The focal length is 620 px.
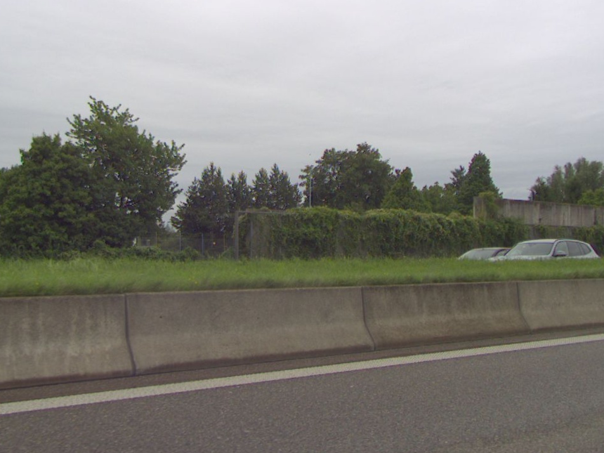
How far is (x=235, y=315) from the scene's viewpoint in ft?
24.3

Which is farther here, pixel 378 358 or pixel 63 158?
pixel 63 158

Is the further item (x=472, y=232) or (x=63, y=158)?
(x=472, y=232)

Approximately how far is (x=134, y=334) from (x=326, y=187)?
68.3 meters

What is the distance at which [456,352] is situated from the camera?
27.3 ft

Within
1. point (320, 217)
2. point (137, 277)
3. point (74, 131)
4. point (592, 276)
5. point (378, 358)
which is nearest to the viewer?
point (137, 277)

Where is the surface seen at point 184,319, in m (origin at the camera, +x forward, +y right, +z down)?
(6.90, -1.32, 1.00)

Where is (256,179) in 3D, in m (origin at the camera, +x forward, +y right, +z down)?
(66.63, -4.93, -4.77)

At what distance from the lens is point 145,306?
21.7 ft

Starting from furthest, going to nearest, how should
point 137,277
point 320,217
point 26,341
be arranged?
point 320,217
point 137,277
point 26,341

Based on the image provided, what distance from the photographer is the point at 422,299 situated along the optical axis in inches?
376

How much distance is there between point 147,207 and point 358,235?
56.4ft

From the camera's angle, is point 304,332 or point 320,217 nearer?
point 304,332

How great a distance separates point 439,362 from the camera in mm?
7659

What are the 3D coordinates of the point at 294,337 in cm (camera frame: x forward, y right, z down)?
(778, -12, 132)

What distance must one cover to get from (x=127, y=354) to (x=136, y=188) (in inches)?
1413

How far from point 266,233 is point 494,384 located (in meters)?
37.5

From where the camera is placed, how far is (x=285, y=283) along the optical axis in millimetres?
8168

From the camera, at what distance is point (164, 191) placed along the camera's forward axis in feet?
143

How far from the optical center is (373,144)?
7663 cm

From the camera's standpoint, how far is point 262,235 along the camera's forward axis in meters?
44.1

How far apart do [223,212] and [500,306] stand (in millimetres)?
51016

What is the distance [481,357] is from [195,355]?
3.60 m
